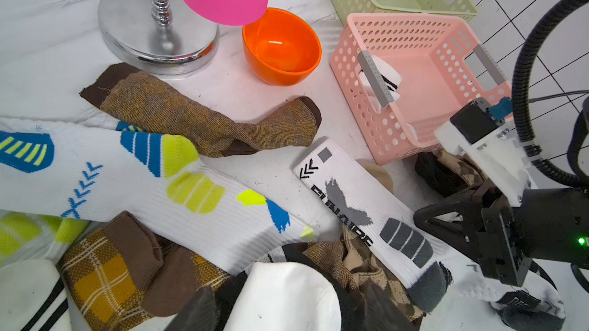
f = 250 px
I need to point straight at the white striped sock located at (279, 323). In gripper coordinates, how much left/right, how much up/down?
To line the gripper up with the white striped sock located at (279, 323) in its own frame, it should move 0.1 centimetres to the left and 11.7 centimetres down.
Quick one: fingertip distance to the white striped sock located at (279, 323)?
The white striped sock located at (279, 323) is 13.1 centimetres away.
